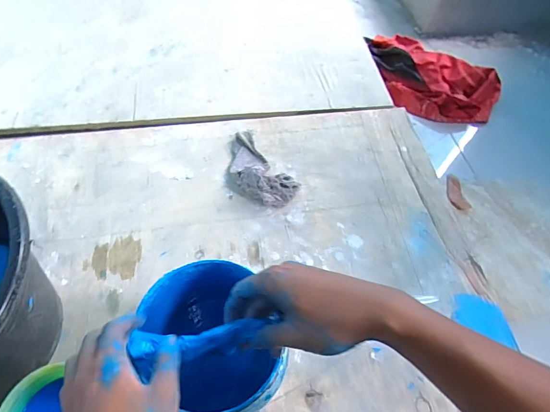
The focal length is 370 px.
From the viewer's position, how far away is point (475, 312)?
65.2cm

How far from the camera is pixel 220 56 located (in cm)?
91.9

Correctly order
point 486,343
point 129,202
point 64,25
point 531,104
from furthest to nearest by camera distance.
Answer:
1. point 531,104
2. point 64,25
3. point 129,202
4. point 486,343

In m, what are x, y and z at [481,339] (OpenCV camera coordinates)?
(0.149, 0.097, 0.285)

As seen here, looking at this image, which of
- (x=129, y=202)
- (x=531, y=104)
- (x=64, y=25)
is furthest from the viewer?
(x=531, y=104)

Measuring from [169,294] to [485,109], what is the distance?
0.94 m

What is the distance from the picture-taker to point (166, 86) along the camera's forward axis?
85.3 cm

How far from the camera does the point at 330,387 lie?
1.920 ft

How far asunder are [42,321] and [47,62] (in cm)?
65.8

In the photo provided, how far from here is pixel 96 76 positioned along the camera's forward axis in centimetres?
84.8

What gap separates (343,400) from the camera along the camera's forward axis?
58.0 centimetres

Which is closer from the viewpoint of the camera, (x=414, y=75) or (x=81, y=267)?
(x=81, y=267)

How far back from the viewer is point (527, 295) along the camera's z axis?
2.558ft

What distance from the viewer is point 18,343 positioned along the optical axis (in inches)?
17.33

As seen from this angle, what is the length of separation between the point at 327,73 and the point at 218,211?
456 mm

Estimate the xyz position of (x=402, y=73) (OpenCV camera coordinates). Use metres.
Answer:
(0.331, -0.348, 1.012)

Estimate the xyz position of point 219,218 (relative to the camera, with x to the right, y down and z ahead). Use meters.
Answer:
(-0.108, 0.023, 0.709)

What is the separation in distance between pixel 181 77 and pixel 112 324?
0.68 meters

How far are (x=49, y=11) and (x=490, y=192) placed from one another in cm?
120.5

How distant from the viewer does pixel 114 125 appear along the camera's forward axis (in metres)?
0.80

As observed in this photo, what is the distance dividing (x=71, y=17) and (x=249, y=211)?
0.74m

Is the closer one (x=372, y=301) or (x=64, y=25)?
(x=372, y=301)

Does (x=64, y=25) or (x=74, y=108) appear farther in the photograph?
(x=64, y=25)
